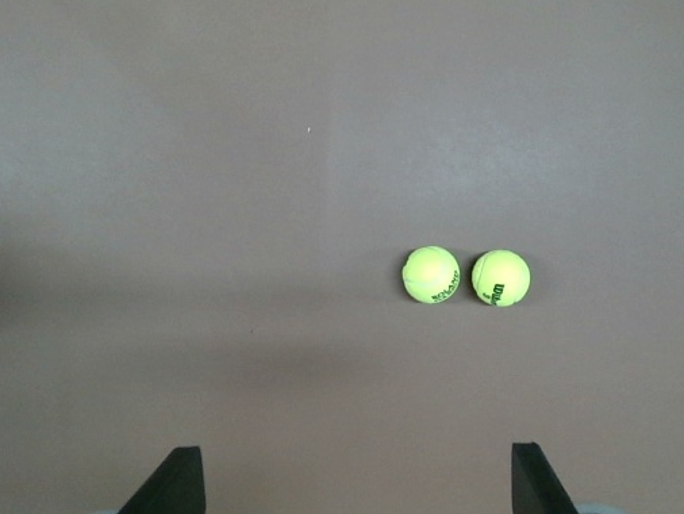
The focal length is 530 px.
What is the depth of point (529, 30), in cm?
62.1
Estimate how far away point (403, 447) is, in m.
0.678
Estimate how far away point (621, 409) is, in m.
0.674
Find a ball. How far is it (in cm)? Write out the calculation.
Location: (430, 273)
Edge pixels: (430, 246), (430, 302)
Apparent size = 302 − 246 = 56 px
True size ≈ 6.4 cm
Depth = focal length × true size / apparent size = 530 × 6.4 / 56 = 60.6 cm
